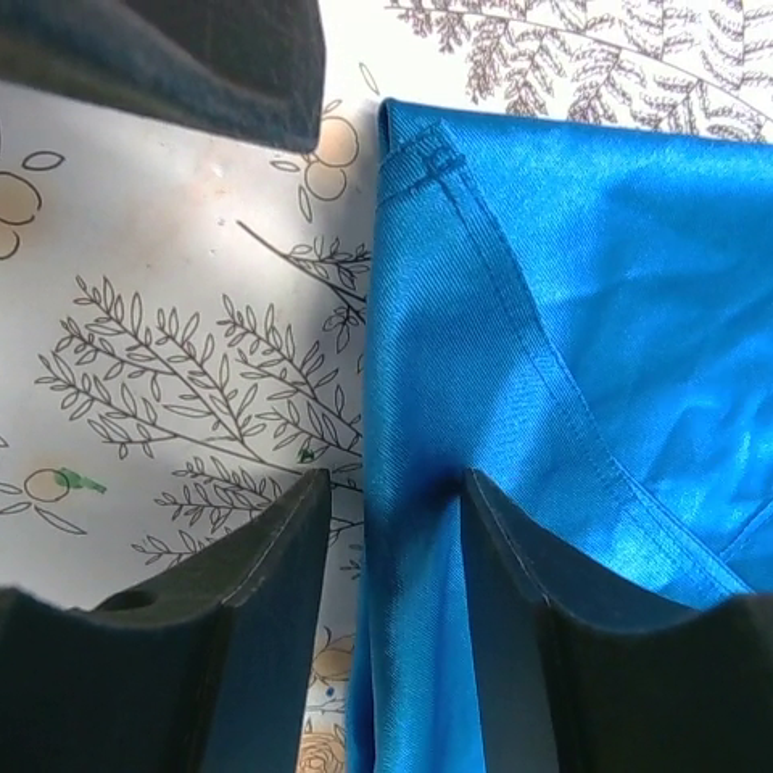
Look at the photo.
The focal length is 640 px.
Distance from the fingertips to the blue cloth at [651, 329]: 77mm.
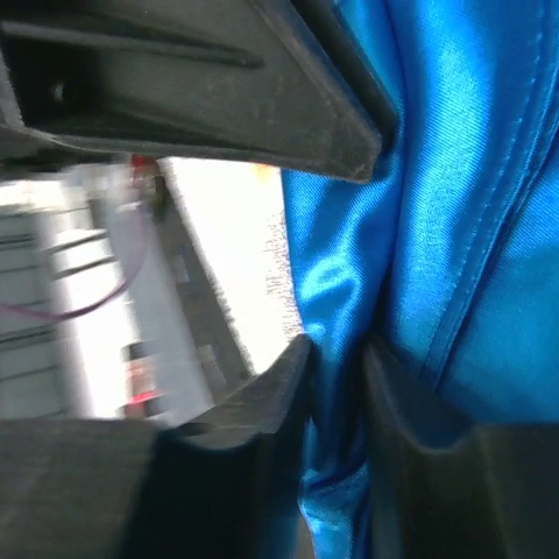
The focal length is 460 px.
Distance from the fingertips to the blue cloth at [523, 247]: 71mm.
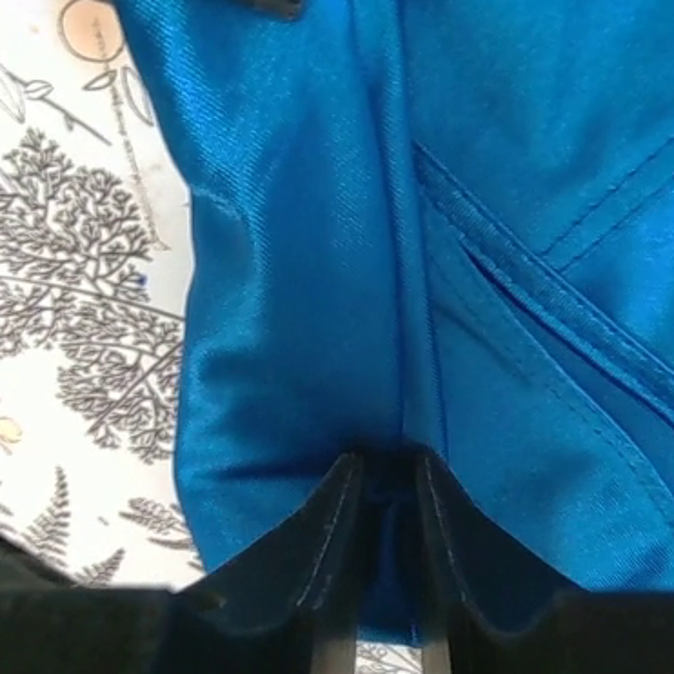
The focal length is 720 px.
Distance from the fingertips to the blue cloth at [600, 217]: 65mm.
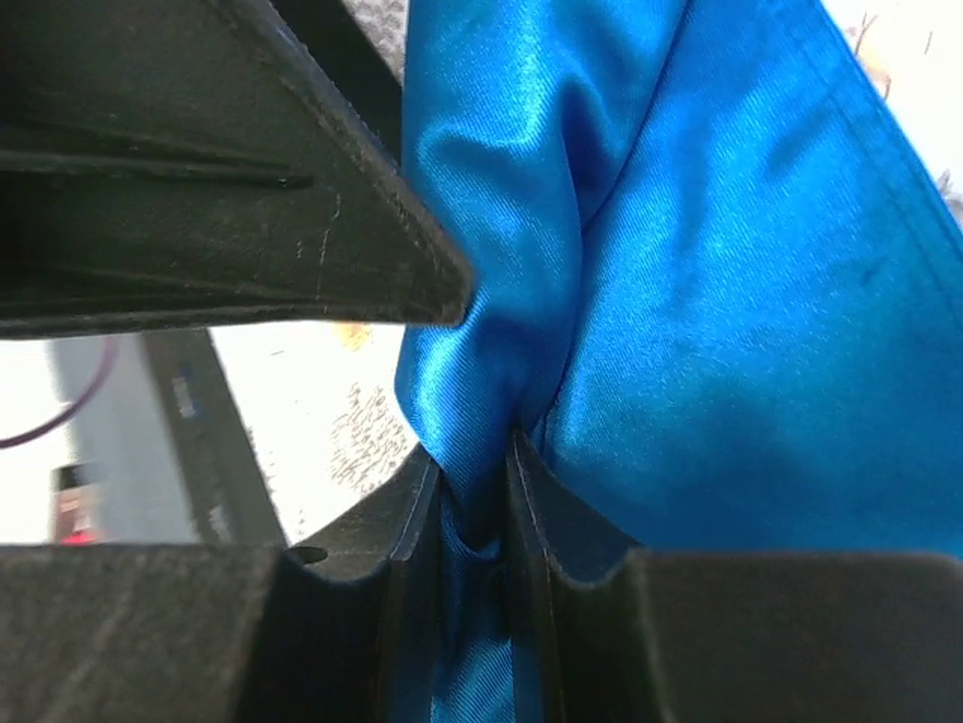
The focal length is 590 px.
Distance from the fingertips to the blue cloth at [707, 234]: 74mm.
